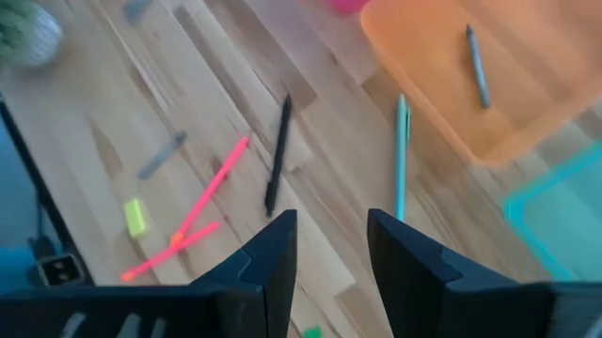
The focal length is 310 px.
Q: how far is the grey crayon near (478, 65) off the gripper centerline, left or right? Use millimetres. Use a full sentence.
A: The off-center distance of the grey crayon near (478, 65) from the gripper centerline is 162 millimetres right.
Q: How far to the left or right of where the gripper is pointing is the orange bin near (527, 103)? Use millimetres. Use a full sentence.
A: Compared with the fingertips, the orange bin near (527, 103) sits off to the side by 208 millimetres right.
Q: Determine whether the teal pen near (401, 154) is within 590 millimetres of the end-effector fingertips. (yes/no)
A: Yes
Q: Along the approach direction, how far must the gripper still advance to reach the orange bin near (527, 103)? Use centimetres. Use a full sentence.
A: The remaining forward travel before the fingers are even with the orange bin near (527, 103) is 21.0 centimetres.
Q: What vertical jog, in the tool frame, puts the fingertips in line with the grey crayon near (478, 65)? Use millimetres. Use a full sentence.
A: In the end effector's frame, the vertical correction needed to align with the grey crayon near (478, 65) is 47 millimetres up.
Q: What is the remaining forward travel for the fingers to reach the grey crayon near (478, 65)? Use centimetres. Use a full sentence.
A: Counting only the direction the gripper points, the grey crayon near (478, 65) is ahead of the jaw tips by 22.9 centimetres.
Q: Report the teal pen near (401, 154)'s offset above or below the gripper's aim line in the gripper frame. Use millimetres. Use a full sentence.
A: In the gripper frame, the vertical correction needed to align with the teal pen near (401, 154) is 44 millimetres down.
